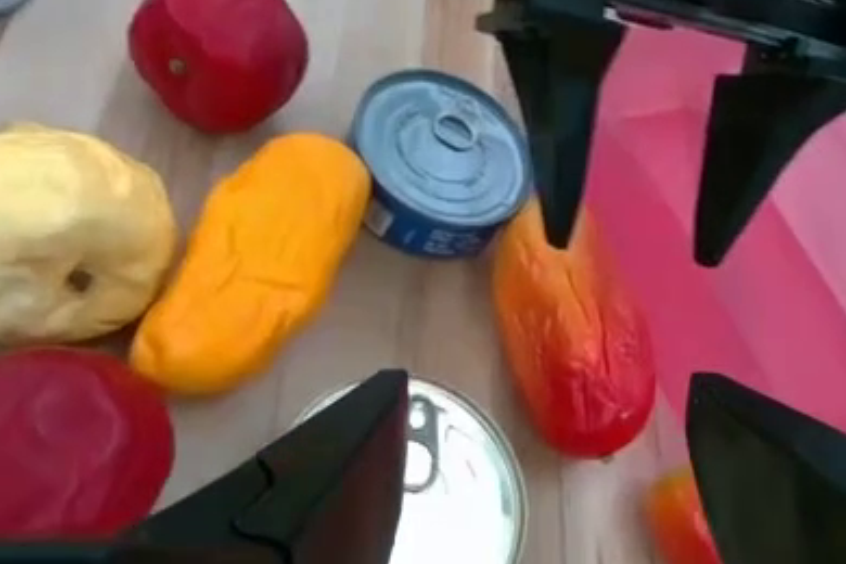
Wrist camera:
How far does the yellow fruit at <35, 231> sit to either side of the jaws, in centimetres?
13.5 to the left
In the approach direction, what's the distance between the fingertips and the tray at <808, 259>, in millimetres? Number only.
324
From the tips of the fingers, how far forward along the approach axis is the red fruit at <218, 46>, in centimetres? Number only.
18.3
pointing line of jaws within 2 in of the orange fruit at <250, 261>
no
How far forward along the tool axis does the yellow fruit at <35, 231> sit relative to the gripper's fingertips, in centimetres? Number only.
9.2
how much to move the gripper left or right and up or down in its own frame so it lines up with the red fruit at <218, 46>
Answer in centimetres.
11.1 to the left, 4.5 up
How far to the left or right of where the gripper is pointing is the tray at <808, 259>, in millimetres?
193 to the right
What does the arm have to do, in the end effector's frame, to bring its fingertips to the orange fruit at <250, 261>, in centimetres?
8.8 to the left, 2.1 down, 12.7 forward
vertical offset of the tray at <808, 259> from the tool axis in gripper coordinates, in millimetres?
87 down
